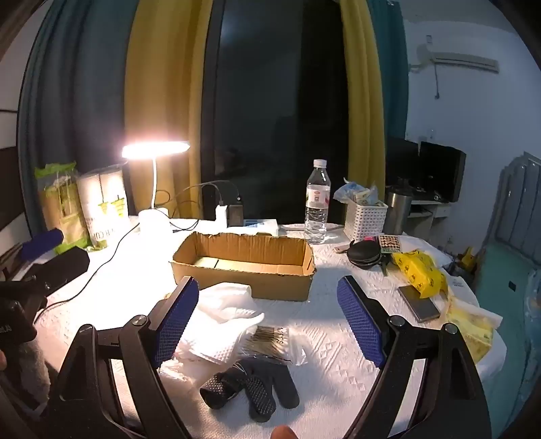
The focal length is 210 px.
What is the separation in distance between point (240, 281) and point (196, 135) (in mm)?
554

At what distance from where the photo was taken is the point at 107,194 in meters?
0.44

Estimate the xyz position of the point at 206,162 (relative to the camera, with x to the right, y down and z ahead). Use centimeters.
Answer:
(-27.6, -26.4, 89.2)

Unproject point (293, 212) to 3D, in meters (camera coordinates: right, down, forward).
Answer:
(0.141, -0.043, 1.118)

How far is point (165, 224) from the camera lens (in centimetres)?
55.7

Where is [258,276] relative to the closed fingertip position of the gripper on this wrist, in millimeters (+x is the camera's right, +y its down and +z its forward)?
(-16, 53, 201)

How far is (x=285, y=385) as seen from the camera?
20.0cm

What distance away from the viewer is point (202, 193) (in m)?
0.80

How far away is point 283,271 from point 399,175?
4.944 ft

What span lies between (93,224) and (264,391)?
56.3 centimetres

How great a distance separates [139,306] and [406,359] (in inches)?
15.74

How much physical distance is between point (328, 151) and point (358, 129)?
0.21m

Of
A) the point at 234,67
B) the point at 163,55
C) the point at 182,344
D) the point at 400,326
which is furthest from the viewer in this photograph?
the point at 234,67

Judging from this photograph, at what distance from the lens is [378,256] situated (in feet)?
1.43

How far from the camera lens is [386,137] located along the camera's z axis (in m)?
1.27

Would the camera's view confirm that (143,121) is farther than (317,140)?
No

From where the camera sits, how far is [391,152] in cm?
132.2

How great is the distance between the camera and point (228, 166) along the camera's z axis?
946 mm

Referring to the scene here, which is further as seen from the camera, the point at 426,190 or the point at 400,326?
the point at 426,190

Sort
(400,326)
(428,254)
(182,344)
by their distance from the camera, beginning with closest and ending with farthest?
(400,326) < (182,344) < (428,254)

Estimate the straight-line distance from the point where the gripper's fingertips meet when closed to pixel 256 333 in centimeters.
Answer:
16.0

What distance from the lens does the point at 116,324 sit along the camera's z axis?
25.7 centimetres

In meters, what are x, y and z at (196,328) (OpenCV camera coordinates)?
(-0.100, 0.153, 0.255)

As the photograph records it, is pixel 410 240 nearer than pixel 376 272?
No

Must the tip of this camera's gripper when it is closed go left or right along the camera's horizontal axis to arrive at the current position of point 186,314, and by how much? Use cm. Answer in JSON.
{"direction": "left", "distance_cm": 4.2}

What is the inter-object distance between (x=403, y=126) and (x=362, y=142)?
764mm

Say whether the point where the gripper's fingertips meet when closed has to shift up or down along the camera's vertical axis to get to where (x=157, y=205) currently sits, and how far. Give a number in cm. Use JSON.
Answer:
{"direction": "up", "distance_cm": 9.2}
